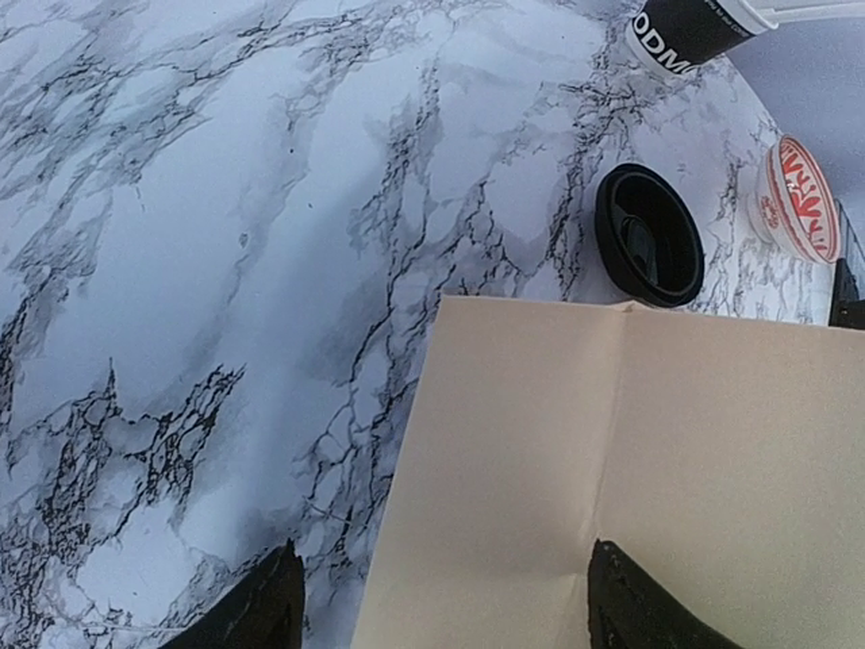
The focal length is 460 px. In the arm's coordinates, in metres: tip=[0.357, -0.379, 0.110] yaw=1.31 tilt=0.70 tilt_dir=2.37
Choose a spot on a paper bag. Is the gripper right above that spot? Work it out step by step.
Paper bag: pixel (648, 460)
Going straight down, the gripper lands at: (356, 496)
Offset right in the image ≈ 0.047 m
Offset up in the image ≈ 0.023 m
Image right, in the arm's axes = (cos(yaw), sin(yaw)) = (cos(1.31), sin(1.31)) = (0.258, 0.966)
Image up, in the arm's axes = (-sin(yaw), cos(yaw)) = (-0.966, 0.258)
Move = offset right × image right + offset up × image up = 0.047 × (0.258, 0.966) + 0.023 × (-0.966, 0.258) = (-0.010, 0.051) m
Goal = tip + move = (0.357, -0.379) + (-0.010, 0.051) = (0.347, -0.328) m
Length of the move = √((-0.010)² + 0.051²) = 0.052 m
Lined up (within 0.02 m)? 0.052 ≥ 0.02, so no
